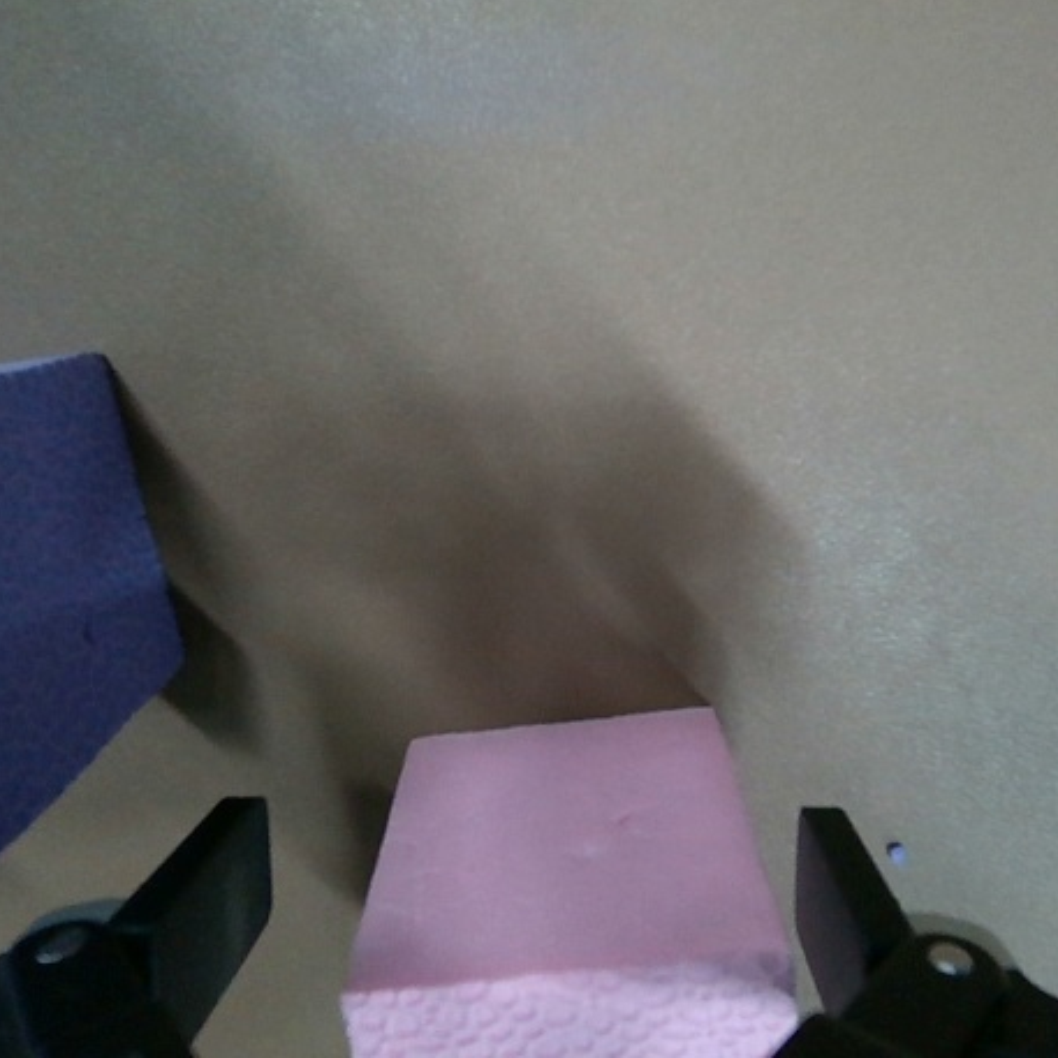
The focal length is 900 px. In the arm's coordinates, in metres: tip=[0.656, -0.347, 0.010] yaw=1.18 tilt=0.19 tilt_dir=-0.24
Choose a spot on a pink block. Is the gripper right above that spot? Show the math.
Pink block: pixel (570, 901)
Going straight down, the gripper lands at: (536, 803)
Offset right in the image ≈ 0.007 m
Offset up in the image ≈ 0.019 m, ignoring height (the point only appears below the landing spot because of the viewpoint)
Image right, in the arm's axes = (cos(yaw), sin(yaw)) = (cos(1.18), sin(1.18)) = (0.381, 0.925)
Image up, in the arm's axes = (-sin(yaw), cos(yaw)) = (-0.925, 0.381)
Move = offset right × image right + offset up × image up = 0.007 × (0.381, 0.925) + 0.019 × (-0.925, 0.381) = (-0.015, 0.014) m
Goal = tip + move = (0.656, -0.347) + (-0.015, 0.014) = (0.641, -0.333) m
Distance to move = √((-0.015)² + 0.014²) = 0.021 m
Lined up (within 0.02 m)? 0.021 ≥ 0.02, so no
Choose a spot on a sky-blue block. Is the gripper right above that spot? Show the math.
Sky-blue block: pixel (10, 628)
Going straight down, the gripper lands at: (536, 803)
Offset right in the image ≈ -0.069 m
Offset up in the image ≈ 0.057 m
Image right, in the arm's axes = (cos(yaw), sin(yaw)) = (cos(1.18), sin(1.18)) = (0.381, 0.925)
Image up, in the arm's axes = (-sin(yaw), cos(yaw)) = (-0.925, 0.381)
Move = offset right × image right + offset up × image up = -0.069 × (0.381, 0.925) + 0.057 × (-0.925, 0.381) = (-0.079, -0.042) m
Goal = tip + move = (0.656, -0.347) + (-0.079, -0.042) = (0.577, -0.389) m
Distance to move = √((-0.079)² + (-0.042)²) = 0.089 m
Lined up (within 0.02 m)? 0.089 ≥ 0.02, so no
